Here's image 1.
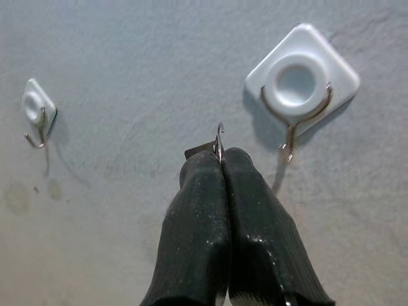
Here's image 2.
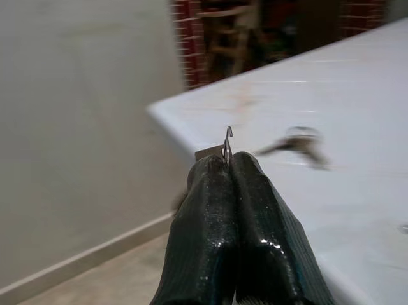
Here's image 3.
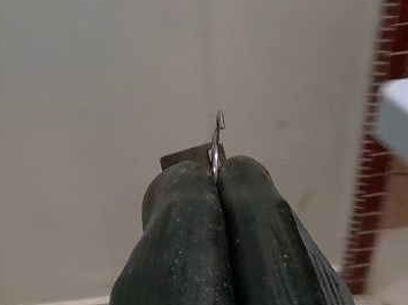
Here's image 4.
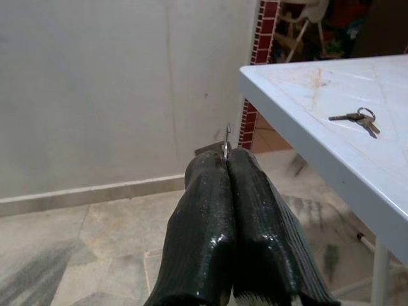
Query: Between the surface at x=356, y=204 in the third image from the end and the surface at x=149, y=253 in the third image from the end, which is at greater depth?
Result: the surface at x=149, y=253 in the third image from the end
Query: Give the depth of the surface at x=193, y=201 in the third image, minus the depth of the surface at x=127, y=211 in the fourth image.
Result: -40.6 in
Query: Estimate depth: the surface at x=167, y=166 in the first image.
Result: 7.4 in
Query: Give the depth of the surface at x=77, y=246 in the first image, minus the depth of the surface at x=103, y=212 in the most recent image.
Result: -31.5 in
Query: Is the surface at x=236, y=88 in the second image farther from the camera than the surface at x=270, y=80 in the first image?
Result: yes
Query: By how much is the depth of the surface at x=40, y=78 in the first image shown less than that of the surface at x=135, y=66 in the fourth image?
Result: 25.4 in
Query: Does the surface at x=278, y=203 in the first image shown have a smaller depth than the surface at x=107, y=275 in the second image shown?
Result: yes
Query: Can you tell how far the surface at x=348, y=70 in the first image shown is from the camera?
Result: 4.4 in
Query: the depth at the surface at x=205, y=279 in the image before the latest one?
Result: 2.4 in
